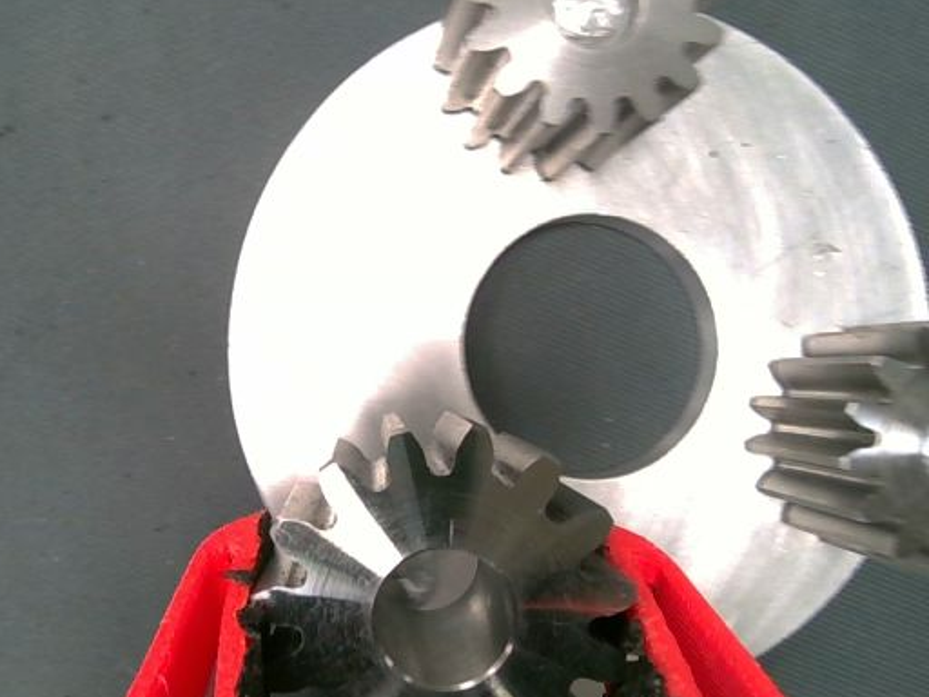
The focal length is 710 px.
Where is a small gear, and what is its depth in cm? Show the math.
Location: (576, 33)
Opposite edges: (438, 52), (704, 52)
Size in the image = 704 − 438 = 266 px
Real size ≈ 4.4 cm
Distance = focal length × real size / size in the image = 710 × 4.4 / 266 = 11.7 cm
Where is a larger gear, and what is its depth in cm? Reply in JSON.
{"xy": [434, 589], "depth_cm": 7.9}
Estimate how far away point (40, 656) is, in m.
0.14
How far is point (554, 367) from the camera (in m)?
0.14
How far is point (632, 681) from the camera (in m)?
0.07
